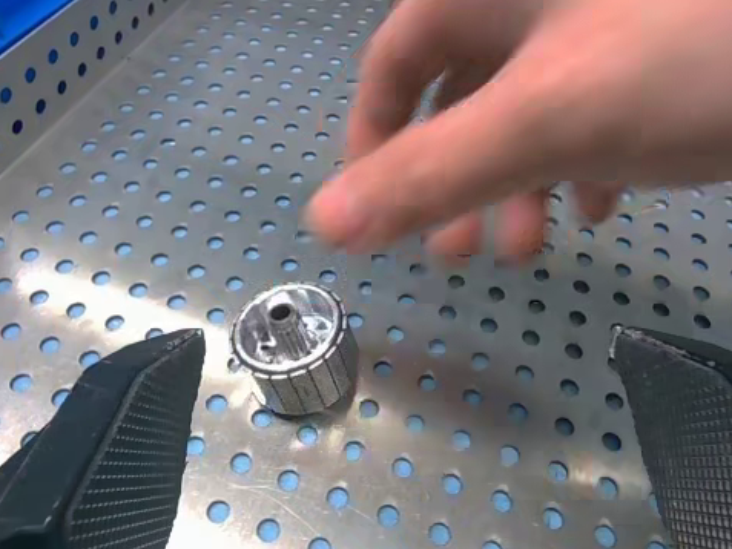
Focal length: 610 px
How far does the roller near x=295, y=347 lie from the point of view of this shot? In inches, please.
7.2 in
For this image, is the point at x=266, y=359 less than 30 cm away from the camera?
Yes
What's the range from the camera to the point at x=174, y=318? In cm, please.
21.9 cm
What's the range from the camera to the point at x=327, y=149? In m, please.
0.287 m
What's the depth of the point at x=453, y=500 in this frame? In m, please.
0.189 m
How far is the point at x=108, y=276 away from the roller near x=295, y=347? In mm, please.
92 mm
